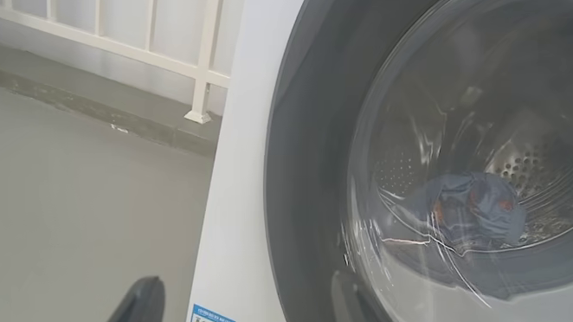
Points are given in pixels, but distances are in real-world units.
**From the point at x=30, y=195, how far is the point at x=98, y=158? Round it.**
Approx. 21 centimeters.

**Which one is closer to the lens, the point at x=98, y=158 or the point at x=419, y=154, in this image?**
The point at x=419, y=154.

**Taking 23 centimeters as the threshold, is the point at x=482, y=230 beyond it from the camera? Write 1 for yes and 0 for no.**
1

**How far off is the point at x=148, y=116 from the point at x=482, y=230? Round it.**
Approx. 90 centimeters.

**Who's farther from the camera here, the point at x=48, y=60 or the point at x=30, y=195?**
The point at x=48, y=60.

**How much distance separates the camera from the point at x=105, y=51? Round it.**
Approx. 119 centimeters.

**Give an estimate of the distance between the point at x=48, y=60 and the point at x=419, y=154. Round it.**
Approx. 119 centimeters.

